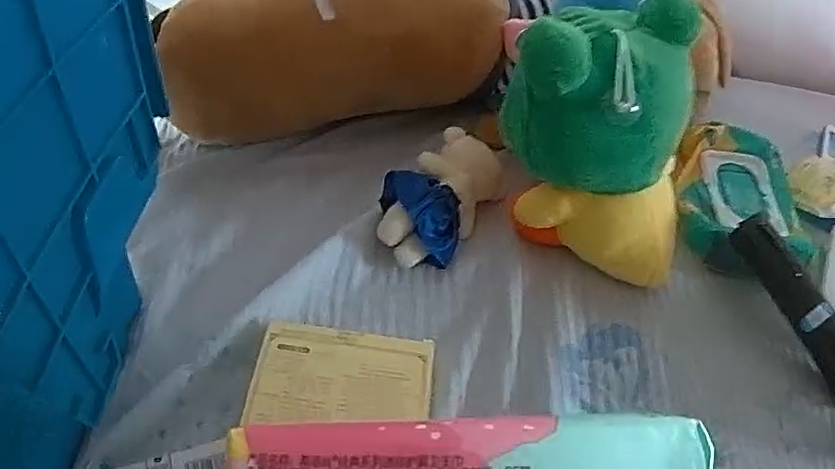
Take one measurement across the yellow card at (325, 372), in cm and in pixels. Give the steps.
Actual size ≈ 10.3 cm
Opposite edges: (253, 372), (432, 372)
Apparent size = 432 - 253 = 179 px
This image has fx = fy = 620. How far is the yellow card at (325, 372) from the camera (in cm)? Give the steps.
Distance from the camera = focal length * actual size / apparent size = 620 * 10.3 / 179 = 35.7 cm
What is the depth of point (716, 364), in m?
0.384
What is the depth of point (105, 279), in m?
0.239
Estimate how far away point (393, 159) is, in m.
0.476
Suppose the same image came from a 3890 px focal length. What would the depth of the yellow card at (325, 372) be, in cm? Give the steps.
Distance from the camera = focal length * actual size / apparent size = 3890 * 10.3 / 179 = 223.8 cm
